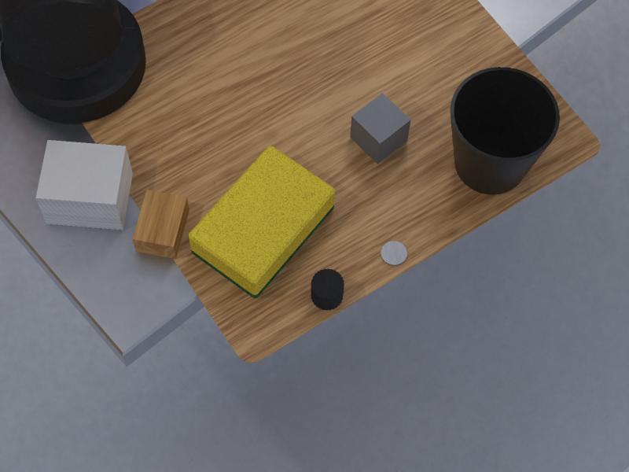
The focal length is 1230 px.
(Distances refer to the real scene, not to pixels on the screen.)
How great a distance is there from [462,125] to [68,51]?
0.335 metres

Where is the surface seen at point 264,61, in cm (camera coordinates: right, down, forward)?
(-4.5, -15.8, 111.6)

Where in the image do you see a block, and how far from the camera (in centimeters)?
[380, 128], 104.6 centimeters

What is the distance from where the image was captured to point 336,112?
1094mm

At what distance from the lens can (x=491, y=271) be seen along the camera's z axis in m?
1.733

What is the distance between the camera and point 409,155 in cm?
107.6

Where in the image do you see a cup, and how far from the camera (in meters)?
[501,127], 1.074 meters

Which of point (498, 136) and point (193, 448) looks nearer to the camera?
point (498, 136)

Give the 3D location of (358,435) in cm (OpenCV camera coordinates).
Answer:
(5.8, 26.4, 162.7)

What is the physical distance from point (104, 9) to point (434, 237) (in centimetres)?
33.0

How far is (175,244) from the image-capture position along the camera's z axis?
1.016 metres

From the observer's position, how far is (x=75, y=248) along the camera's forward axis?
103.3cm

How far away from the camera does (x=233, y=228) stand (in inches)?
39.58

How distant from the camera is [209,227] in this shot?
1005 mm

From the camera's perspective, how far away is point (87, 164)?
101.4 cm

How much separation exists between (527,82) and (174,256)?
0.326 metres

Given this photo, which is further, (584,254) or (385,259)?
(584,254)

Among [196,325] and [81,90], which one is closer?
[81,90]

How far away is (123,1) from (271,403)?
0.679 m
